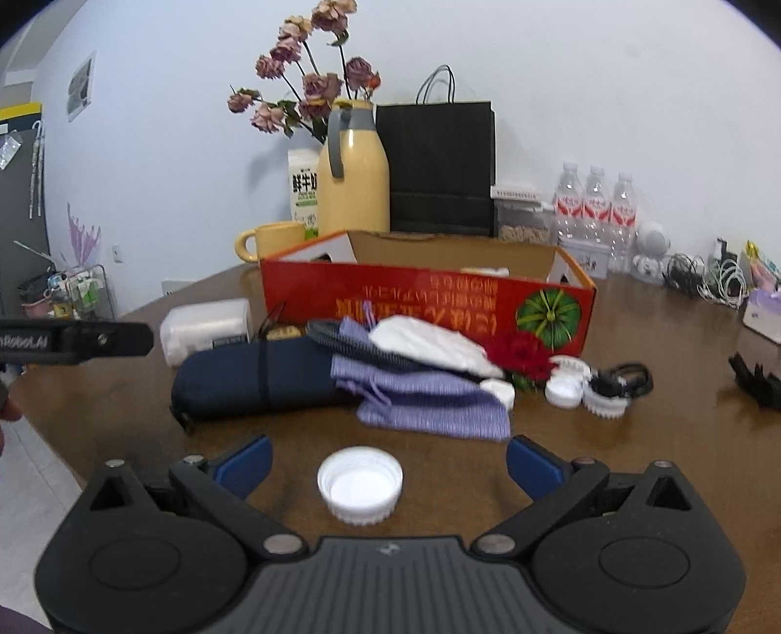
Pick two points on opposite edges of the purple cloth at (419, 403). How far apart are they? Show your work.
Actual span ≈ 3.9 cm
Endpoints: (415, 431), (425, 372)
Span in the image = sqrt((425 - 415)^2 + (431 - 372)^2) = 60 px
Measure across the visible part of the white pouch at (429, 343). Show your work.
Actual span ≈ 9.6 cm
Endpoints: (375, 326), (495, 365)
Span in the image = sqrt((495 - 375)^2 + (365 - 326)^2) = 126 px
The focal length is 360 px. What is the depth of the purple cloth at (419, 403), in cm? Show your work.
Depth = focal length * actual span / span in the image = 360 * 3.9 / 60 = 23.4 cm
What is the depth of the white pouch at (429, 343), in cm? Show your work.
Depth = focal length * actual span / span in the image = 360 * 9.6 / 126 = 27.4 cm
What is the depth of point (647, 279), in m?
0.628
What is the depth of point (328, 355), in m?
0.244
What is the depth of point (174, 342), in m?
0.281
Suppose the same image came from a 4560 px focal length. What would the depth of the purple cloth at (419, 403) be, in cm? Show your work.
Depth = focal length * actual span / span in the image = 4560 * 3.9 / 60 = 296.4 cm
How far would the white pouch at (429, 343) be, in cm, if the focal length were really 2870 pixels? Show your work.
Depth = focal length * actual span / span in the image = 2870 * 9.6 / 126 = 218.7 cm
